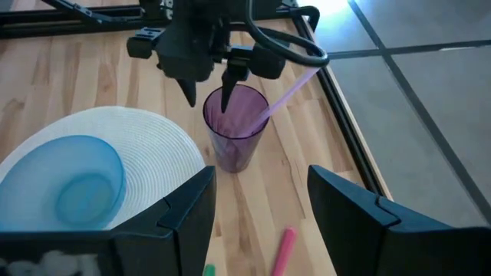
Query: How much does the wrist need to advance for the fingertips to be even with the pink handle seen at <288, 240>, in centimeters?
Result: approximately 22.4 cm
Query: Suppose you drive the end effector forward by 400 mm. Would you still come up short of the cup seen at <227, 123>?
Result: no
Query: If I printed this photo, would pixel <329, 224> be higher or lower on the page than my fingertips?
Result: lower
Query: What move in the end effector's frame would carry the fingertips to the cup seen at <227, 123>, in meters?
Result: left: 0.038 m, down: 0.065 m, forward: 0.286 m
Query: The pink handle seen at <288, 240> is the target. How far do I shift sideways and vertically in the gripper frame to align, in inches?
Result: right: 2.4 in, down: 9.6 in
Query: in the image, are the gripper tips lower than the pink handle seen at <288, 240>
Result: no
